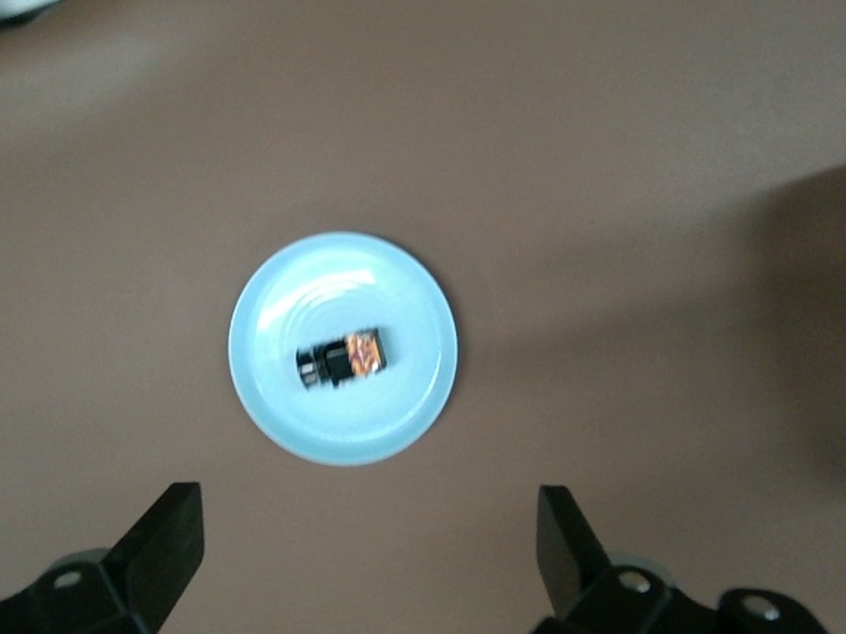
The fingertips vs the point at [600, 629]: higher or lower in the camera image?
higher
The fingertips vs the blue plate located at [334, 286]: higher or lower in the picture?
lower
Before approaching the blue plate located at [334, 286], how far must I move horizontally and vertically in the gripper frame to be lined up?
4.9cm to the left, 4.7cm up
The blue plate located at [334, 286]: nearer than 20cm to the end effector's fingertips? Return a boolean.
false
